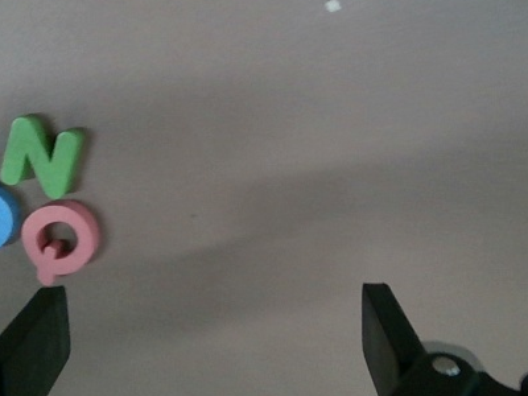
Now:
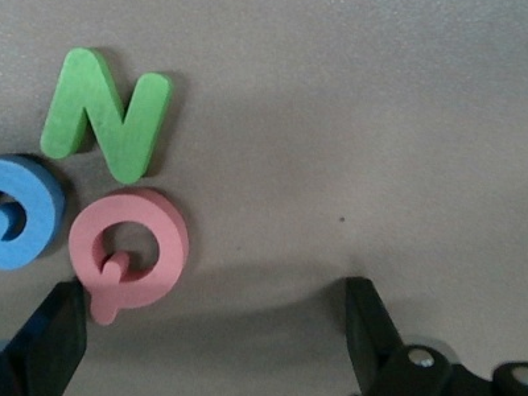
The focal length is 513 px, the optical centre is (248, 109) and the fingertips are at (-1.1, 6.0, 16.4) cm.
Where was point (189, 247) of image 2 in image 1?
[99, 235]
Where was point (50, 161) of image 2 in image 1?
[7, 185]
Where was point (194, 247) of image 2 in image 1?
[103, 234]
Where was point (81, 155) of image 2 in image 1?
[27, 180]
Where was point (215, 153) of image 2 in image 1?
[114, 178]
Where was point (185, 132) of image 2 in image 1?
[93, 164]
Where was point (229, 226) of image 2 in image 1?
[125, 221]
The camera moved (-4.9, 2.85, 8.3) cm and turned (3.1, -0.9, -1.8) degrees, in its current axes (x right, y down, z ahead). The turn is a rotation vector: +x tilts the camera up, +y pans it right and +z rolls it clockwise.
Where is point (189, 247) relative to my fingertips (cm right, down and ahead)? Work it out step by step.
Same point in image 1: (99, 235)
Lens distortion: small
Corrected for the turn = (99, 235) rotated by (-3.1, 0.9, 1.8) degrees = (101, 260)
Shift in x = 101 - 189 = -88 px
Pixels from centre = 101 - 248 = -147 px
Depth = (focal length × move right - pixels from centre × move ahead) / shift = (513 × (-4.9) - (-147) × 8.3) / (-88) = (-2513.7 - (-1220.1)) / (-88) = -1293.6 / (-88) = 14.7 cm
Right of the camera = (x - centre x) × depth / focal length = (189 - 248) × 14.7 / 513 = -1.7 cm
Down from the camera = (y - centre y) × depth / focal length = (247 - 109) × 14.7 / 513 = 4.0 cm
Offset = (right, down, depth) - fingertips = (-1.7, 4.0, 14.7) - (-1.1, 6.0, 16.4) = (-0.6, -2.0, -1.7) cm
Is that point where the fingertips would close? no
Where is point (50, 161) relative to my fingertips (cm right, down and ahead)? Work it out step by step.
Same point in image 1: (7, 185)
Lens distortion: small
Corrected for the turn = (7, 185) rotated by (-3.1, 0.9, 1.8) degrees = (12, 205)
Shift in y = 205 - 161 = 44 px
Pixels from centre = 205 - 109 = 96 px
Depth = (focal length × move down - pixels from centre × move ahead) / shift = (513 × 2.85 - 96 × 8.3) / 44 = (1462.05 - 796.8) / 44 = 665.25 / 44 = 15.1 cm
Right of the camera = (x - centre x) × depth / focal length = (50 - 248) × 15.1 / 513 = -5.8 cm
Down from the camera = (y - centre y) × depth / focal length = (161 - 109) × 15.1 / 513 = 1.5 cm
Offset = (right, down, depth) - fingertips = (-5.8, 1.5, 15.1) - (-1.1, 6.0, 16.4) = (-4.7, -4.5, -1.3) cm
Is that point where the fingertips would close? no
